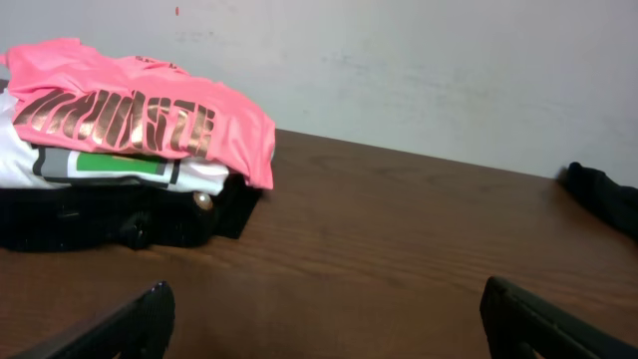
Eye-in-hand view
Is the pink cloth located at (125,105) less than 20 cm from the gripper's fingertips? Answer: no
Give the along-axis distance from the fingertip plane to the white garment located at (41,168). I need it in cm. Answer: 17.0 cm
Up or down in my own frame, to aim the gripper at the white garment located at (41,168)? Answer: down
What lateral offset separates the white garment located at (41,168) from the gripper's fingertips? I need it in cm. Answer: 23.0 cm left
